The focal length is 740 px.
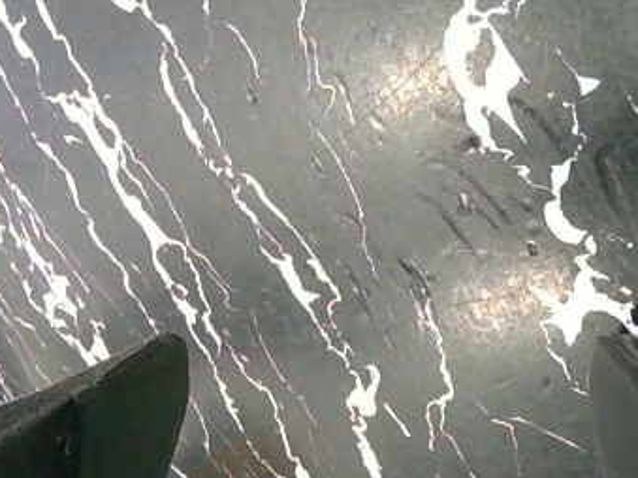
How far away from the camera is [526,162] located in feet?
0.469

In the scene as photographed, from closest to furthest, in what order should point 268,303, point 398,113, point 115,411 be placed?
point 115,411 → point 398,113 → point 268,303

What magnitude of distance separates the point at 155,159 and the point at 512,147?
0.429ft

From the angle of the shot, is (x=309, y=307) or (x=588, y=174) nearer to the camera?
(x=588, y=174)

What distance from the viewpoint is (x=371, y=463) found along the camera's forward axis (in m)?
0.222

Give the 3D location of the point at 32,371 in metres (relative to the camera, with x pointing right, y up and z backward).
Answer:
(-0.148, -0.070, -0.409)

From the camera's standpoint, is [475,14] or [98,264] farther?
[98,264]

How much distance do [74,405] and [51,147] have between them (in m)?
0.202

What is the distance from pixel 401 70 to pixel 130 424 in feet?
0.288

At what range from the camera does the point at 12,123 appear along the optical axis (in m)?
0.303

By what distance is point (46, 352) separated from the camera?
381 millimetres

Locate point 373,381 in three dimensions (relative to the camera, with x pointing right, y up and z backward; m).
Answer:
(0.015, -0.039, -0.205)

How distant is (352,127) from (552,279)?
0.191 feet

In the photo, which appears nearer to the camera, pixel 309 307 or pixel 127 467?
pixel 127 467

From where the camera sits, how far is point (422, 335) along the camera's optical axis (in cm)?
18.3

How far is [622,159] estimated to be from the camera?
128mm

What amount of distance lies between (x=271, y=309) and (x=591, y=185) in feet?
0.384

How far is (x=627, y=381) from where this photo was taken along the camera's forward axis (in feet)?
0.388

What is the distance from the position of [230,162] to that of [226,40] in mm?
35

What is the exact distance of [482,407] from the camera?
0.584 ft

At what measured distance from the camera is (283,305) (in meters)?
0.222

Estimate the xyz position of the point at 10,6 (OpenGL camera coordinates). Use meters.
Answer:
(-0.103, 0.078, -0.269)

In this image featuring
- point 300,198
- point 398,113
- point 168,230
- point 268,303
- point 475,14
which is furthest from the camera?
point 168,230
